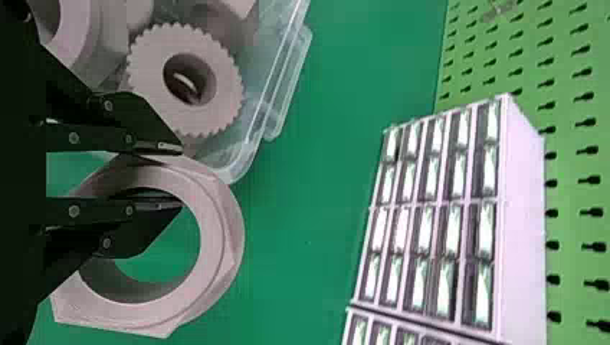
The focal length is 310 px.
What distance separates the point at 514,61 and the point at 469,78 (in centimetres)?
9.0

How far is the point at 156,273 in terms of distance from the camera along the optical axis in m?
0.338

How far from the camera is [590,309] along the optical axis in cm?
39.8

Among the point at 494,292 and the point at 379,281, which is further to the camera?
the point at 379,281

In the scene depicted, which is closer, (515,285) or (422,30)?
(515,285)

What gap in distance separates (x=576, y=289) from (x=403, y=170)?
28.2 cm

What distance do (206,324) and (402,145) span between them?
412 mm

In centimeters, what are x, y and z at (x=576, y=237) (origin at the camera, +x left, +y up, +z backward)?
(-38.5, -9.0, -43.8)

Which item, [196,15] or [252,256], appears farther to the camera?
[252,256]

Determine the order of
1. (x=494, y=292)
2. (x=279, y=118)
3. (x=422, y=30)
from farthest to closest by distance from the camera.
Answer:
(x=422, y=30)
(x=494, y=292)
(x=279, y=118)

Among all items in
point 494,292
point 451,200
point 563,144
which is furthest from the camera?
point 563,144

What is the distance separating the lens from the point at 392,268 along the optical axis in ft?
1.540

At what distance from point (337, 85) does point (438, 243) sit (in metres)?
0.314

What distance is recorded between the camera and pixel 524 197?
1.426ft

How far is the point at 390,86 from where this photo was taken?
2.143ft

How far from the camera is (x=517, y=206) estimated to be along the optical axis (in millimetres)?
414

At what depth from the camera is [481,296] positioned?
355 millimetres

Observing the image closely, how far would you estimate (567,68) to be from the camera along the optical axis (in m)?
0.544

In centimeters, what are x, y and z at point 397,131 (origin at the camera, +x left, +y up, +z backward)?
(-16.9, 8.1, -57.5)

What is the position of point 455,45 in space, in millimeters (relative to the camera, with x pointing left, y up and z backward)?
(-377, 330, -780)

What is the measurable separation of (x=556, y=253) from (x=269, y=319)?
16.63 inches

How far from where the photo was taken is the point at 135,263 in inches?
12.89

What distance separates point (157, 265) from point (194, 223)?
0.060 m
